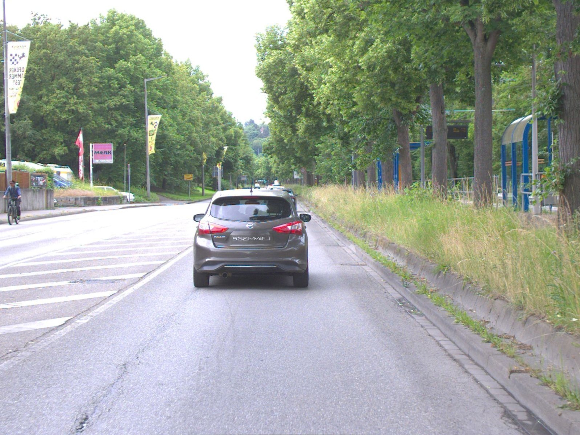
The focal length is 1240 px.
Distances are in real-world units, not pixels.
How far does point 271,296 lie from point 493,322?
16.1 feet

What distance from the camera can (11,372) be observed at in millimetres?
9676

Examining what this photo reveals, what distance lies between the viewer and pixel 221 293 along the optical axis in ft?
59.0

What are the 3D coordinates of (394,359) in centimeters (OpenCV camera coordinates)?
(94, 126, 1116)

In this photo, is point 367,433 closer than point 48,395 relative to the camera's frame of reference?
Yes

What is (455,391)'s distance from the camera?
9.49m

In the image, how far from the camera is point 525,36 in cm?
2684

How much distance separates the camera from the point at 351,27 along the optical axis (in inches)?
1372

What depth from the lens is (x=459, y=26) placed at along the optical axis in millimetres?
27843

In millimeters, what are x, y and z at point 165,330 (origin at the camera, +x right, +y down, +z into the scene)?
(-1318, 1184, 13093)

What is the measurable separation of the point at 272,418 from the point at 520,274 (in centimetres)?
527

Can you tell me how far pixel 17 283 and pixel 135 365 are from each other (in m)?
9.01

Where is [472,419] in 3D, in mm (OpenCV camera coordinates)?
(1228, 1346, 8359)

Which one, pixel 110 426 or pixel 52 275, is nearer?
pixel 110 426

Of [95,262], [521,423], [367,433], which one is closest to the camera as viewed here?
[367,433]

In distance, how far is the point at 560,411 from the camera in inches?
318

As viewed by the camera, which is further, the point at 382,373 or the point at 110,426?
the point at 382,373

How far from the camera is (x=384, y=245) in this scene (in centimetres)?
2883

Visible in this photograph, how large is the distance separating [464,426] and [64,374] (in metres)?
3.36

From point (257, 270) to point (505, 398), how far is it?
8758 mm

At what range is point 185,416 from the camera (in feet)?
26.8

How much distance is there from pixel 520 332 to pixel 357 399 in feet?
10.2

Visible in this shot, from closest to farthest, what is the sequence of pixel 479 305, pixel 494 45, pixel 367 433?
1. pixel 367 433
2. pixel 479 305
3. pixel 494 45
